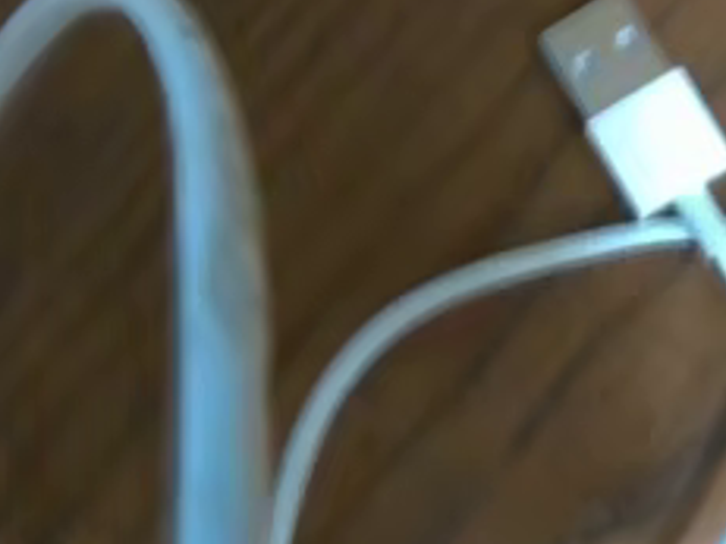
A string stretched from the spot at x=117, y=92 to the spot at x=454, y=312 would measure 4.8 centimetres.
In this image, the depth of the spot at x=117, y=92 is roughly 13.4 centimetres.
As far as I can tell, the spot at x=605, y=149 is 12.1 centimetres from the camera.
The image puts the spot at x=473, y=218 at a depth of 12.6 centimetres.
In this image, the depth of the spot at x=83, y=536 is roughly 13.2 centimetres.
As far as I can tell, the spot at x=699, y=196 is 11.9 centimetres from the camera.
